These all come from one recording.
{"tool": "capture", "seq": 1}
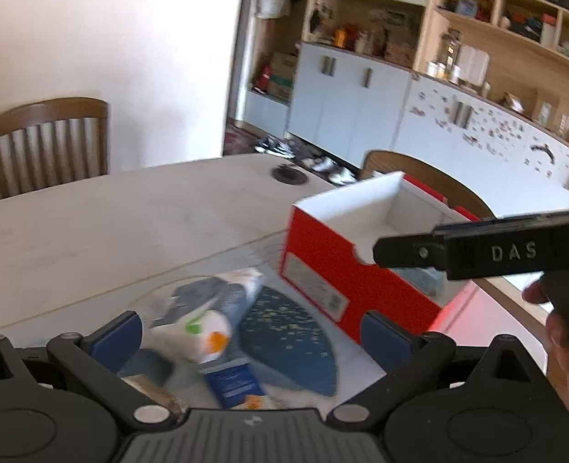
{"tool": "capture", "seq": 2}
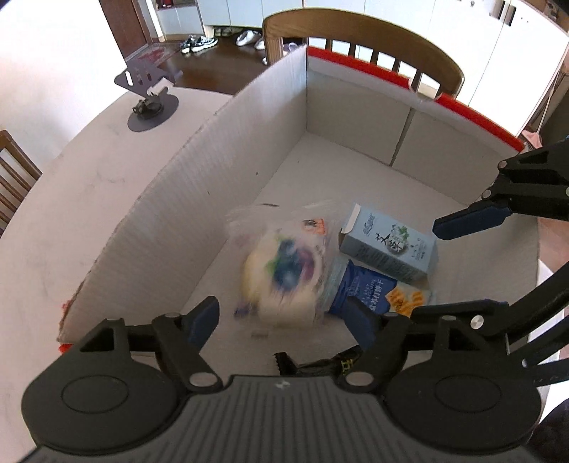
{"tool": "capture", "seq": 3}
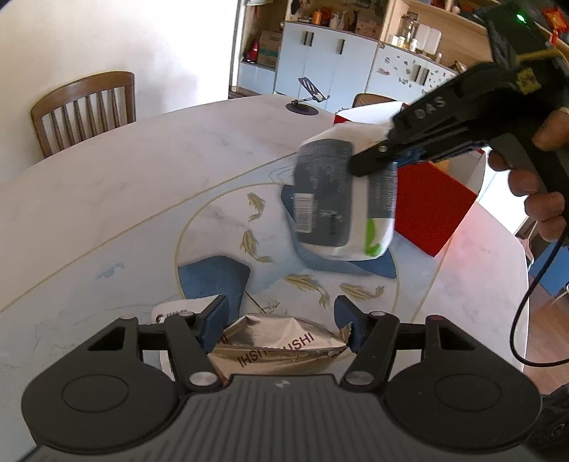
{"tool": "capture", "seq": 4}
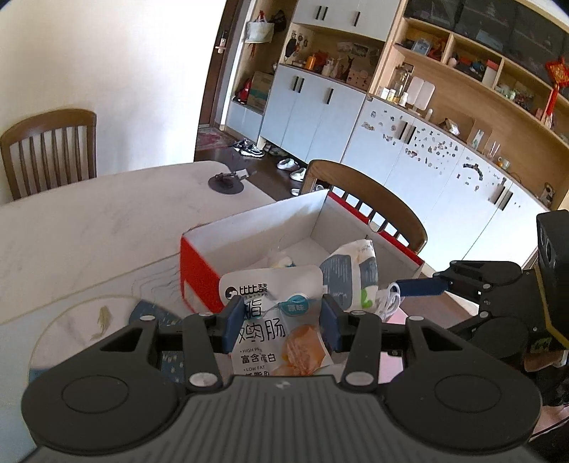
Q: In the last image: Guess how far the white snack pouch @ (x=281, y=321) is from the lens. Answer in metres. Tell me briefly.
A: Estimated at 0.152 m.
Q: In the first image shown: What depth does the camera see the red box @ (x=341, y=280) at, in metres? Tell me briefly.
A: 0.378 m.
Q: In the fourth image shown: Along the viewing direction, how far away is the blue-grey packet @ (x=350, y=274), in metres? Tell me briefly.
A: It's about 0.356 m away.
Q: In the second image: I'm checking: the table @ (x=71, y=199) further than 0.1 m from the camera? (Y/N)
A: Y
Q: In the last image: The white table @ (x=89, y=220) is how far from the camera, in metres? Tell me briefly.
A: The depth is 0.385 m.
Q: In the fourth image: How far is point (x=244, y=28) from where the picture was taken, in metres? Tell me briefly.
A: I'd estimate 2.257 m.
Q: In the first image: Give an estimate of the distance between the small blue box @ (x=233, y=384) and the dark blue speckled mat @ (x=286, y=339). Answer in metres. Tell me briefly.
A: My estimate is 0.095 m.
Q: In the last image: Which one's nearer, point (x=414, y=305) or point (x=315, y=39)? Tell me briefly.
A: Going with point (x=414, y=305).
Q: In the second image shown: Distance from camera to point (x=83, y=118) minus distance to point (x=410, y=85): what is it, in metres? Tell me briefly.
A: About 0.624 m further away.
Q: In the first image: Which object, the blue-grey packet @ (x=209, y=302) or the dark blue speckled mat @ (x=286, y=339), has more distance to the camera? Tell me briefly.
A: My answer is the dark blue speckled mat.
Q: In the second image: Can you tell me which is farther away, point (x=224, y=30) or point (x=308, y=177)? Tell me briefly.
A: Point (x=224, y=30) is the more distant one.
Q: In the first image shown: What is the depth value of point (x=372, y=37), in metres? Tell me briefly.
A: Estimated at 2.331 m.
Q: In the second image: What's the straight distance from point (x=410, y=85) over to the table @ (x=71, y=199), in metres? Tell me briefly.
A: 0.404 m or so.
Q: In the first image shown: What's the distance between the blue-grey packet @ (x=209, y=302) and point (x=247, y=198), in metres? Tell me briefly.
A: Roughly 0.337 m in a straight line.
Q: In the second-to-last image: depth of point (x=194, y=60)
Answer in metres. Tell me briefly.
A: Roughly 1.023 m.
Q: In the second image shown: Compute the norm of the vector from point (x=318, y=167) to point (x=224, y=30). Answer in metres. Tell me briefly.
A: Approximately 2.479 m.
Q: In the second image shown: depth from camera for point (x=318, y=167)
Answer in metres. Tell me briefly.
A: About 0.260 m.
